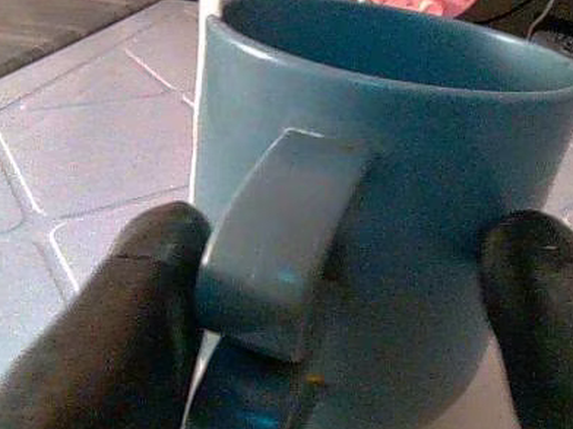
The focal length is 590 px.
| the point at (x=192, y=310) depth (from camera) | 8 cm |
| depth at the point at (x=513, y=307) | 8 cm |
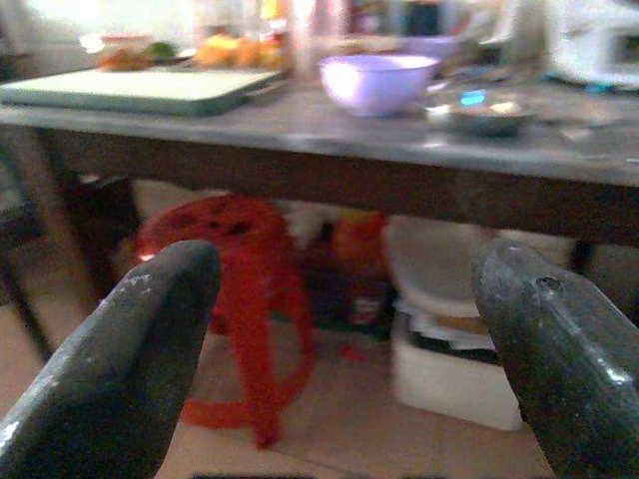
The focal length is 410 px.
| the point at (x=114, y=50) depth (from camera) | 73 cm |
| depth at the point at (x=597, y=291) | 7 cm |
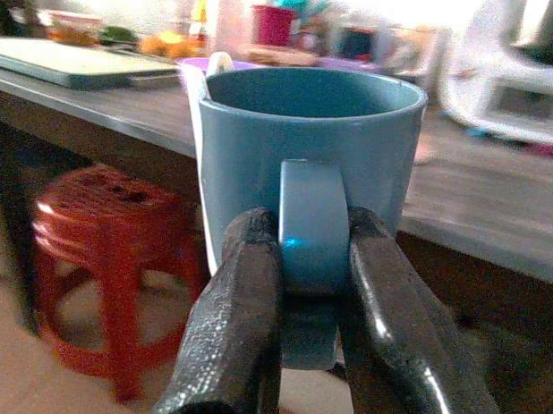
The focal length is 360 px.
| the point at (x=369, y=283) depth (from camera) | 6 cm |
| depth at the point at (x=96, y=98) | 50 cm |
